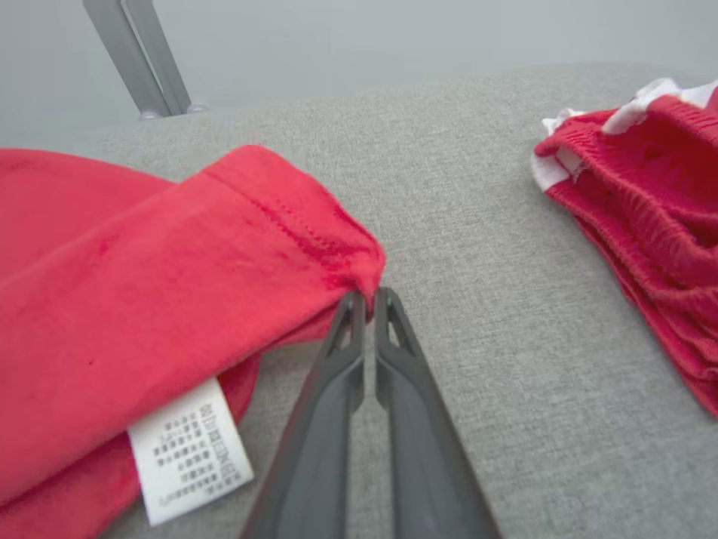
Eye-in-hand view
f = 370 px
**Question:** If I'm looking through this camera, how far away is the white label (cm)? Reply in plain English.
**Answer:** That's 9.2 cm.

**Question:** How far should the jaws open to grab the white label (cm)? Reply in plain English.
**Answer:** Something like 2.6 cm.

